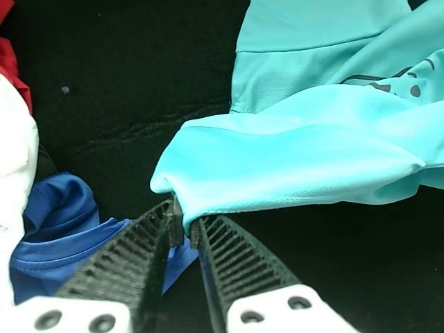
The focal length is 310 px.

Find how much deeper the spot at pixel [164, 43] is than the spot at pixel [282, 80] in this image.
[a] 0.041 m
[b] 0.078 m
a
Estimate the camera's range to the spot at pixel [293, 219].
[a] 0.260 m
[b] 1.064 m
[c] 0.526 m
a
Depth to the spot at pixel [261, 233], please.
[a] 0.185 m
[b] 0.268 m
b
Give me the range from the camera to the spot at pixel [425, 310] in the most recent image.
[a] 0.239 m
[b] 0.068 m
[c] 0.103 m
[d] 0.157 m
a
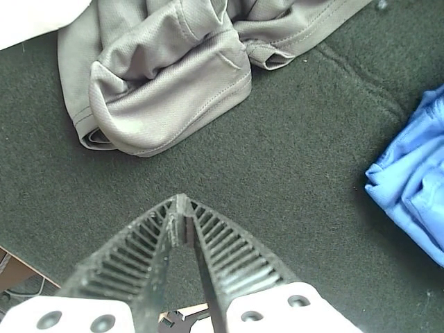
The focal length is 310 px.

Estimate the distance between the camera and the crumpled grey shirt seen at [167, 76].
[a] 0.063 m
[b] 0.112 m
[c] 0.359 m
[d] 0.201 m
d
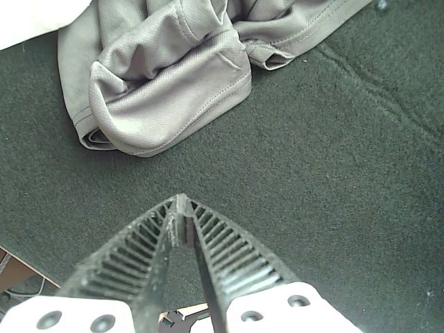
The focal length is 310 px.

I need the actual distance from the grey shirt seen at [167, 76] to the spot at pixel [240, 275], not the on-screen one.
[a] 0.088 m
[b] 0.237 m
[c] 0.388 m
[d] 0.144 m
d
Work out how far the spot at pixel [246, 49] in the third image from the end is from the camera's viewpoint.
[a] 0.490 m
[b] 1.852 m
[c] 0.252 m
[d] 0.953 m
c
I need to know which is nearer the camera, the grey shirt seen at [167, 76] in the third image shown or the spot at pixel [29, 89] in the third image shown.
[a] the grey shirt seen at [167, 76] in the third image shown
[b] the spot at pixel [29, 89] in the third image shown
a
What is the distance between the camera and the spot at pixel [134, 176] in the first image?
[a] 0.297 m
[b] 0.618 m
a
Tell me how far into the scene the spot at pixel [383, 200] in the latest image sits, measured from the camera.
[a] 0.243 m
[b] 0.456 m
a
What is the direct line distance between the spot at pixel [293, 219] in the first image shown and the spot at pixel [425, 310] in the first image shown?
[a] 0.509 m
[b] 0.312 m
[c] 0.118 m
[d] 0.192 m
c
